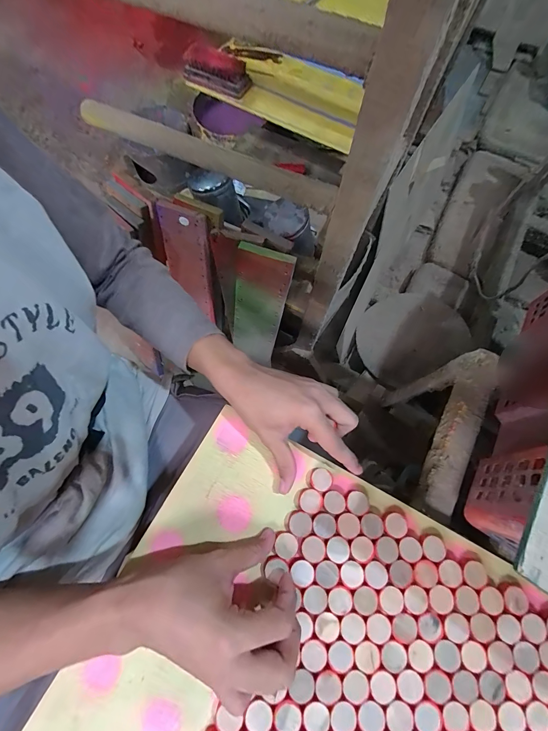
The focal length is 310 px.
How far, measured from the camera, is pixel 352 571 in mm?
285

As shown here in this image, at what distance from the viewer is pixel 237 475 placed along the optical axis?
1.055ft

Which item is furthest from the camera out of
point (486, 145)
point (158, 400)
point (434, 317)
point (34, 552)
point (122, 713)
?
point (486, 145)

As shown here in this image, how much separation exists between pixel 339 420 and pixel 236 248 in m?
0.320

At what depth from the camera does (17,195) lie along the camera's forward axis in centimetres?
22.3

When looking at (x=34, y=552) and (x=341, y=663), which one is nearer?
(x=341, y=663)

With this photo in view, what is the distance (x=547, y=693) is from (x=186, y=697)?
300 millimetres

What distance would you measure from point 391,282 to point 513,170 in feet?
2.294

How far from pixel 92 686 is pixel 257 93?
0.921 metres

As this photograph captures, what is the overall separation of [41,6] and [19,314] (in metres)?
2.185

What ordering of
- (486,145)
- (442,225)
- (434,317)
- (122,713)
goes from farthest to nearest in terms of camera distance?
1. (486,145)
2. (442,225)
3. (434,317)
4. (122,713)

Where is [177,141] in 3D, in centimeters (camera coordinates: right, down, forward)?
(-12.6, -29.4, 40.9)

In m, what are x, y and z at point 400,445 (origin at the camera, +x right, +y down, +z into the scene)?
(0.253, 0.159, 0.623)

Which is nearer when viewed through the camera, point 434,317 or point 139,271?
point 139,271

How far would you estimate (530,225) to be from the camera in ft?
3.487

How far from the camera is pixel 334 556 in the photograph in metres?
0.288

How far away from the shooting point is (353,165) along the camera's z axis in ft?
1.022

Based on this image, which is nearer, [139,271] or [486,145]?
[139,271]

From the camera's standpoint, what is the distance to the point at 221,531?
301mm

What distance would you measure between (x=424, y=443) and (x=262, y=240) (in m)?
0.478

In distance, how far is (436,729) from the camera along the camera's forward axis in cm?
24.8

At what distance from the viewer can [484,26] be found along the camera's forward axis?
1520mm

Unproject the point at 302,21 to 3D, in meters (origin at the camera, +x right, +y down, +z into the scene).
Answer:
(0.023, -0.270, 0.244)
